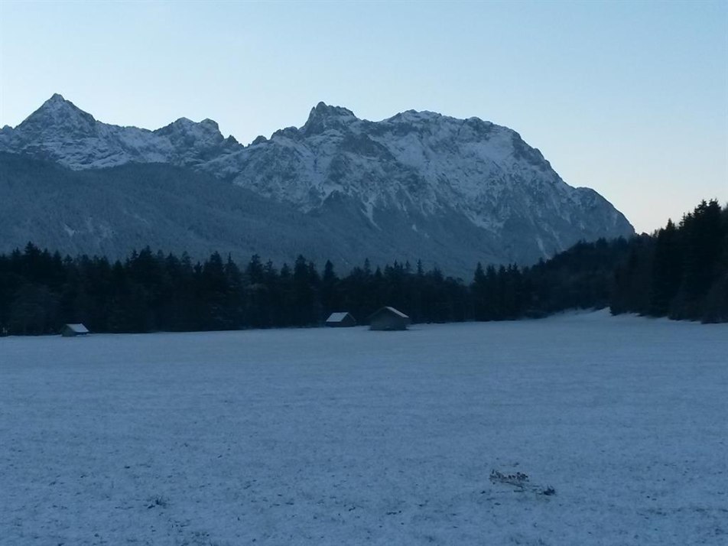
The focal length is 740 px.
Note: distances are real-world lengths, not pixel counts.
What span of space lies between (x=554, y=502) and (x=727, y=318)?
7127 centimetres

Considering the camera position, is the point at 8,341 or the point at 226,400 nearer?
the point at 226,400

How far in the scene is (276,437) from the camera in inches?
753

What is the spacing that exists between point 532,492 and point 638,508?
1893 mm

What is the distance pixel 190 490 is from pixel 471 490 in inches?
215

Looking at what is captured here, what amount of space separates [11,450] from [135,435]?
10.0 ft

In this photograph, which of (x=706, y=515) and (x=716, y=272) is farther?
(x=716, y=272)

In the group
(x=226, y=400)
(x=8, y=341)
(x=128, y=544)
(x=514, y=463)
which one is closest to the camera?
(x=128, y=544)

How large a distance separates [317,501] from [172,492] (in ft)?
9.65

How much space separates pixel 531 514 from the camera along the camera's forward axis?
496 inches

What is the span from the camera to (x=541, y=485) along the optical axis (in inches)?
558

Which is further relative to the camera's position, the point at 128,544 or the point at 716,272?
the point at 716,272

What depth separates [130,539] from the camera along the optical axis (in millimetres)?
11766

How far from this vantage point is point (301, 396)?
26938 mm

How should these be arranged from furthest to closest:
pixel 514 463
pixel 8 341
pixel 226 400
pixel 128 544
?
pixel 8 341, pixel 226 400, pixel 514 463, pixel 128 544

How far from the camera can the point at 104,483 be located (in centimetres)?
1499

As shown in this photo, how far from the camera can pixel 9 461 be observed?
56.0 feet

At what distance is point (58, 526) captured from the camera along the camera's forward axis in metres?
12.4

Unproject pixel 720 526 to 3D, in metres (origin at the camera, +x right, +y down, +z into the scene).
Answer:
(5.75, 4.08, 11.85)

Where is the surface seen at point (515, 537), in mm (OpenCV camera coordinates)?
(2380, 4164, 11594)

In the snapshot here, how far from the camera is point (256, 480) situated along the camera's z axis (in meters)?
15.0

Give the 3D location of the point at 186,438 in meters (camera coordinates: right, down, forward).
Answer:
(-4.64, 4.34, 19.28)

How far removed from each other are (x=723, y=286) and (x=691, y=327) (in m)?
7.85
